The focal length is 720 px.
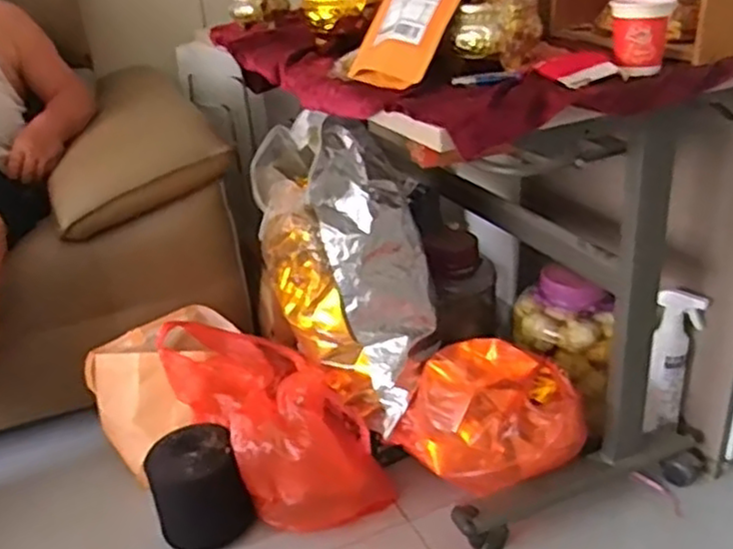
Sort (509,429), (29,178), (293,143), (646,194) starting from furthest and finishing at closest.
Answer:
(29,178)
(293,143)
(509,429)
(646,194)

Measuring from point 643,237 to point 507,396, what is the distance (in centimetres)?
31.6

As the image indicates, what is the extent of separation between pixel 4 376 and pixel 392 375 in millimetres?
779

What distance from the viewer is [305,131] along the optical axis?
1.301 meters

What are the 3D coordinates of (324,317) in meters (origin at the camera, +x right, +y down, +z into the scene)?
(-0.071, 0.073, 1.196)

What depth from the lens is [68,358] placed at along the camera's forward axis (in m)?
1.424

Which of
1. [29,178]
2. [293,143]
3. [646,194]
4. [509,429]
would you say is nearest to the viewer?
[646,194]

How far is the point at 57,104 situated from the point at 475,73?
1072 millimetres

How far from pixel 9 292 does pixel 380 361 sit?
0.728 meters

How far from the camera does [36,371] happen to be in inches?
55.66

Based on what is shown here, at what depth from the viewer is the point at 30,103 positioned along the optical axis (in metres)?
1.728

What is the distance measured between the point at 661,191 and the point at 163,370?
0.879 metres

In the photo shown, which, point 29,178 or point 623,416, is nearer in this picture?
point 623,416

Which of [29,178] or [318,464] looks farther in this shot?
[29,178]

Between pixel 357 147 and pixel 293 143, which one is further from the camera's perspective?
pixel 293 143

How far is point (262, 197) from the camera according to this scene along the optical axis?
1305mm

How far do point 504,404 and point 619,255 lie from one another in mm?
285

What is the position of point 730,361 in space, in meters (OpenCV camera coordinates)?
(0.594, 0.143, 1.169)

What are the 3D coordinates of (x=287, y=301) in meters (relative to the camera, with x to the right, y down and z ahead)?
(-0.140, 0.048, 1.262)

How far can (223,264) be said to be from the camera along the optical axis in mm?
1443

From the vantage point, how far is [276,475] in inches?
45.21

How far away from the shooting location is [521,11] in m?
0.860

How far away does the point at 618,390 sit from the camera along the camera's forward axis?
1.149 meters
